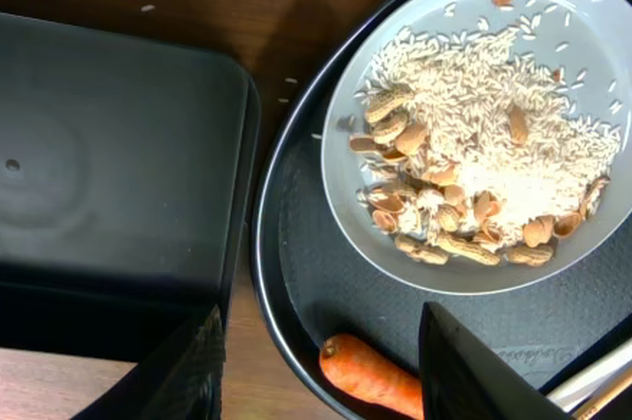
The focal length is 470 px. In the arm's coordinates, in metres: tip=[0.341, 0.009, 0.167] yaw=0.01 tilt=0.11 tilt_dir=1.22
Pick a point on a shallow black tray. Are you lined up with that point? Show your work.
Shallow black tray: pixel (59, 137)
Where the gripper would land: (312, 118)
Offset right in the image ≈ -0.141 m
Offset up in the image ≈ -0.015 m
Image right, in the arm's axes = (cos(yaw), sin(yaw)) = (cos(0.01), sin(0.01)) = (1.000, 0.010)
Image up, in the arm's axes = (-sin(yaw), cos(yaw)) = (-0.010, 1.000)
Move = offset right * image right + offset up * image up = -0.141 * (1.000, 0.010) + (-0.015) * (-0.010, 1.000) = (-0.141, -0.016) m
Target = tip + move = (0.341, 0.009) + (-0.141, -0.016) = (0.200, -0.007) m
Length of the move = sqrt((-0.141)^2 + (-0.016)^2) = 0.142 m
Lined up (within 0.02 m)? 0.142 >= 0.02, so no
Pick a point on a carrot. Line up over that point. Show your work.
Carrot: pixel (360, 371)
Where the gripper would land: (312, 118)
Offset right in the image ≈ 0.031 m
Offset up in the image ≈ -0.163 m
Image right, in the arm's axes = (cos(yaw), sin(yaw)) = (cos(0.01), sin(0.01)) = (1.000, 0.010)
Image up, in the arm's axes = (-sin(yaw), cos(yaw)) = (-0.010, 1.000)
Move = offset right * image right + offset up * image up = 0.031 * (1.000, 0.010) + (-0.163) * (-0.010, 1.000) = (0.033, -0.163) m
Target = tip + move = (0.341, 0.009) + (0.033, -0.163) = (0.374, -0.154) m
Length of the move = sqrt(0.033^2 + (-0.163)^2) = 0.166 m
Already lined up (within 0.02 m)? 0.166 >= 0.02, so no
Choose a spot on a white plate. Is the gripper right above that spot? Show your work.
White plate: pixel (614, 51)
Where the gripper would land: (312, 118)
Offset right in the image ≈ 0.157 m
Offset up in the image ≈ 0.036 m
Image right, in the arm's axes = (cos(yaw), sin(yaw)) = (cos(0.01), sin(0.01)) = (1.000, 0.010)
Image up, in the arm's axes = (-sin(yaw), cos(yaw)) = (-0.010, 1.000)
Move = offset right * image right + offset up * image up = 0.157 * (1.000, 0.010) + 0.036 * (-0.010, 1.000) = (0.157, 0.038) m
Target = tip + move = (0.341, 0.009) + (0.157, 0.038) = (0.498, 0.047) m
Length of the move = sqrt(0.157^2 + 0.038^2) = 0.162 m
Lined up (within 0.02 m)? 0.162 >= 0.02, so no
